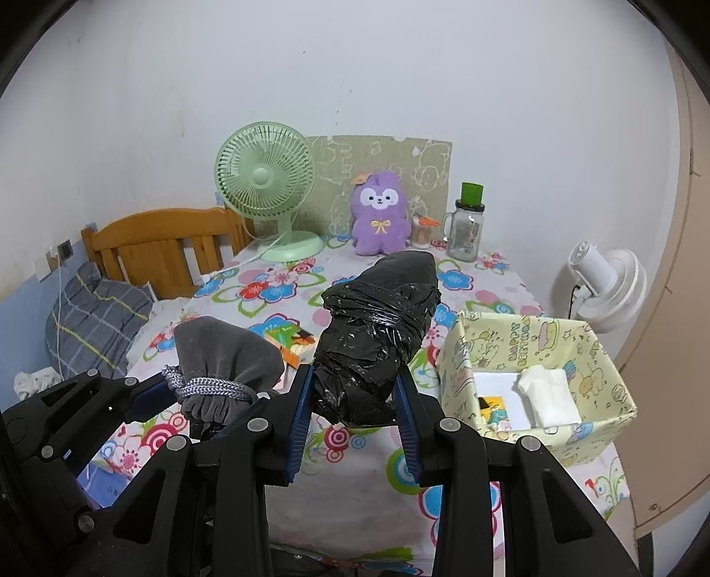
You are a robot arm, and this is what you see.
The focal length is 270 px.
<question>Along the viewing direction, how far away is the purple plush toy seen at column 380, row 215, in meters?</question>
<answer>~0.61 meters</answer>
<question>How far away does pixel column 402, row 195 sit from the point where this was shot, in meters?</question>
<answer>~0.63 meters</answer>
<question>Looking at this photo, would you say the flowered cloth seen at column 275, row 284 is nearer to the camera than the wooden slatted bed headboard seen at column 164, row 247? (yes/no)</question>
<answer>yes</answer>
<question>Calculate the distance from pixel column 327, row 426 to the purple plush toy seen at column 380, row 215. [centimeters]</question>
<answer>~48 centimeters</answer>
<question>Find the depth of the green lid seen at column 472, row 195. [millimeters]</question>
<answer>~543 millimeters</answer>
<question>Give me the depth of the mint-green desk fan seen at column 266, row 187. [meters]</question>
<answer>~0.49 meters</answer>
